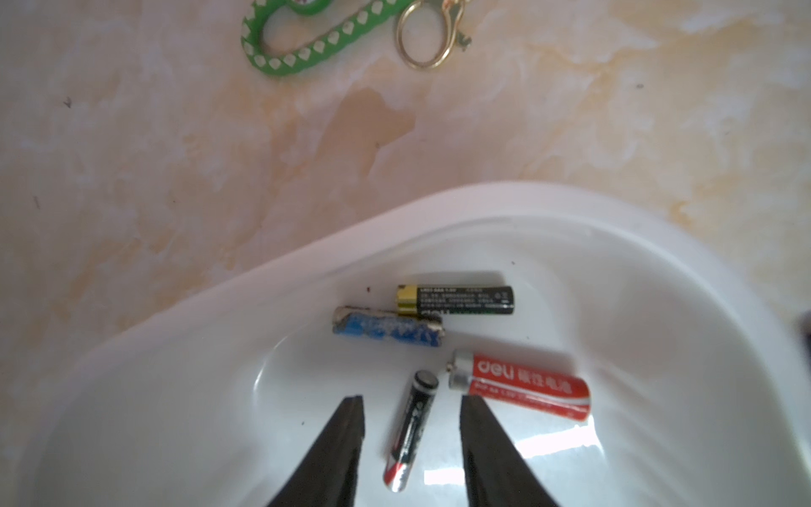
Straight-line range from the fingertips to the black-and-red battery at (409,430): one inch.
